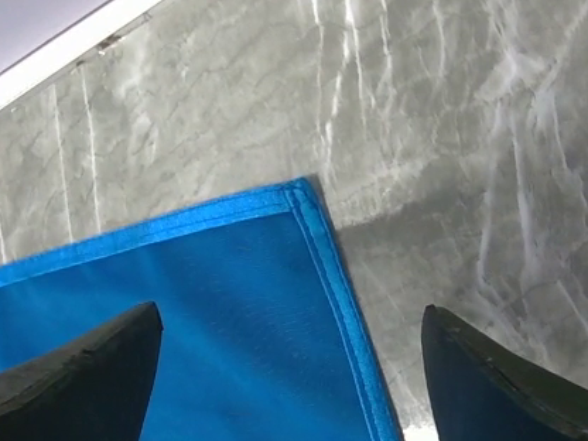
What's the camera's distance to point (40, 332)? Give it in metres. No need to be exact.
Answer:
That's 0.24 metres.
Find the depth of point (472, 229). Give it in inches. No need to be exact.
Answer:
Close to 6 inches.
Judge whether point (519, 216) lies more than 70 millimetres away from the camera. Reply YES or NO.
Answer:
YES
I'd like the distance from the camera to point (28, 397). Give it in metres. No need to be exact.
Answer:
Close to 0.08 metres.
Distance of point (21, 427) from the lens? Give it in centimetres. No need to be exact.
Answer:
Around 8 centimetres.
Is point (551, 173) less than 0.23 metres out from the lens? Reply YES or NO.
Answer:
YES
